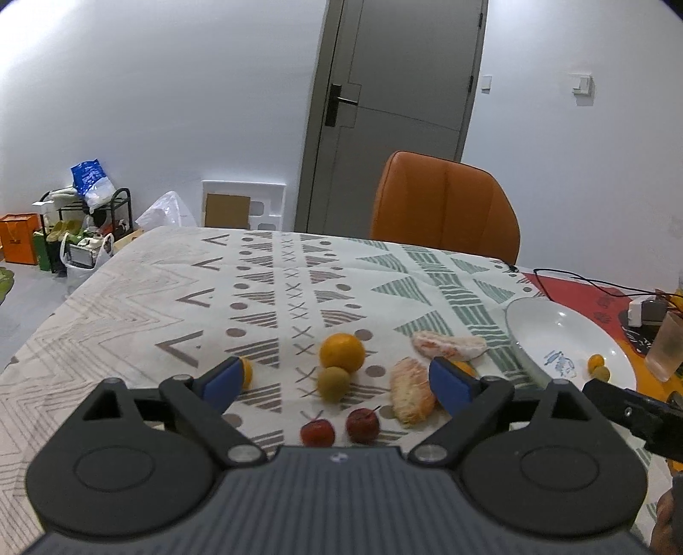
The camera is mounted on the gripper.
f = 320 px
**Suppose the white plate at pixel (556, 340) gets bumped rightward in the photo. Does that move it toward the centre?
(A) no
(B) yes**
A

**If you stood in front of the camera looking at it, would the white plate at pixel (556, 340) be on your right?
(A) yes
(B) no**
B

